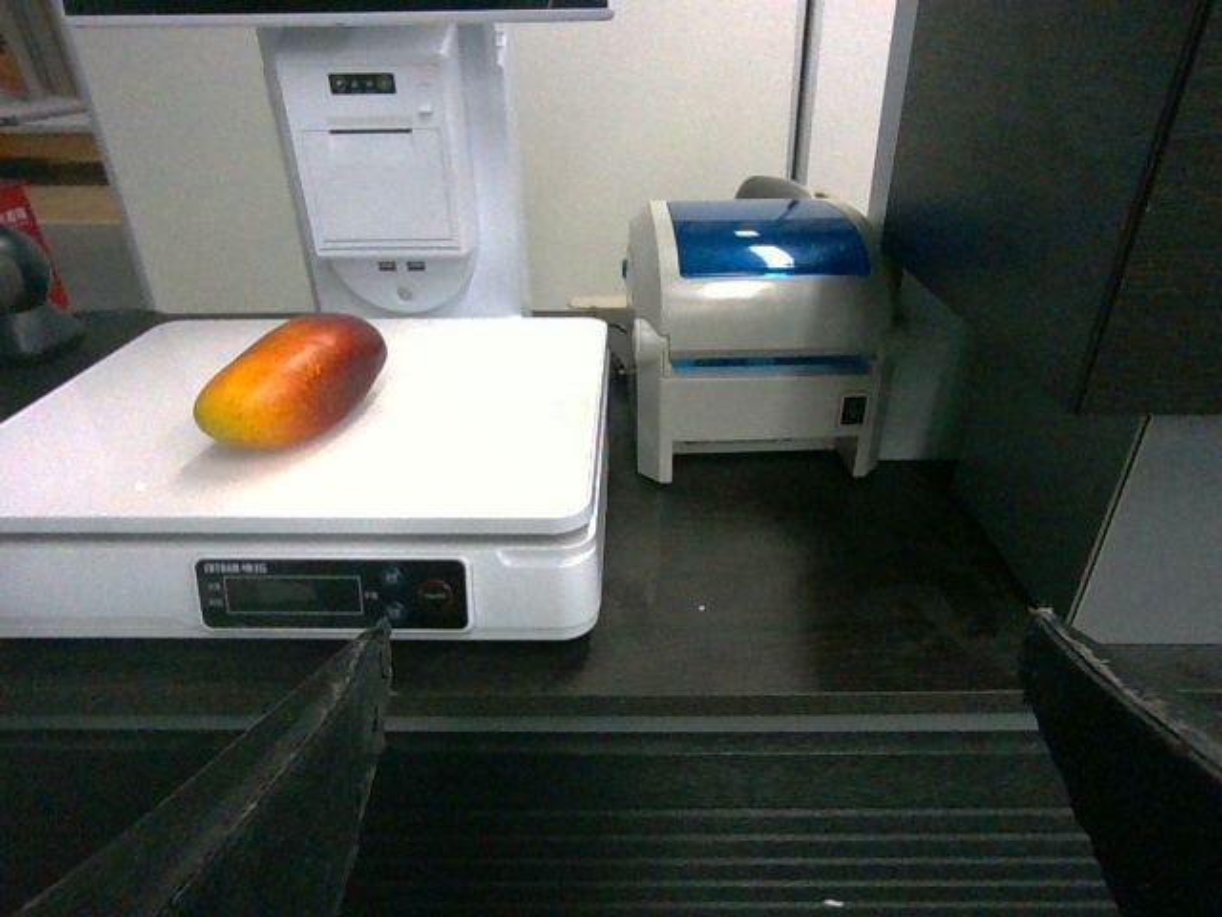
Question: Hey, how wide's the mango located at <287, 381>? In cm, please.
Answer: 6.1 cm

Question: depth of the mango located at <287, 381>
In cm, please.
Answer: 39.4 cm

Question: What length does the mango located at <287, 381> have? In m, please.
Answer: 0.108 m

